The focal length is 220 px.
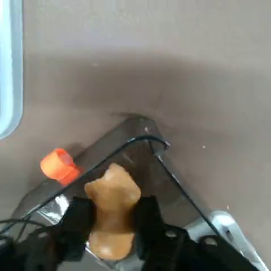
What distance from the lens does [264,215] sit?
0.662 ft

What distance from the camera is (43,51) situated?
13.2cm

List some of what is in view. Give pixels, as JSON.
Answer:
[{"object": "see-through drawer", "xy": [173, 197]}]

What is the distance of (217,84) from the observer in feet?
0.487

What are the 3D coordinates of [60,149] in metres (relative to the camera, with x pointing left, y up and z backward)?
(0.048, -0.009, -0.139)

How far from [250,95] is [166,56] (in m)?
0.066

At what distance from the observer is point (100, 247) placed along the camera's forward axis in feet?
0.409

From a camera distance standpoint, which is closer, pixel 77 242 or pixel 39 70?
pixel 77 242

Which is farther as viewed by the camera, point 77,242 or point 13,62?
point 13,62

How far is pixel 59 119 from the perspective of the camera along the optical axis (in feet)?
0.496

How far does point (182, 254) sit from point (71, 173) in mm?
79

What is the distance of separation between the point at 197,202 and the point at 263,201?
6.1 centimetres

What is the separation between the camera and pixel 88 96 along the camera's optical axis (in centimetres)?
14.6

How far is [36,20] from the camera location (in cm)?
12.5

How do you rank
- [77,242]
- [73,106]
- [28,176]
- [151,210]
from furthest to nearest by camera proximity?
[28,176] > [73,106] > [151,210] > [77,242]

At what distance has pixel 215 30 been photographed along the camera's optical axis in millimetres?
134

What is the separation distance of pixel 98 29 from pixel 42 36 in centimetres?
3.4

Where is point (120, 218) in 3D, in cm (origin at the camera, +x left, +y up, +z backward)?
(0.9, -4.9, -12.7)
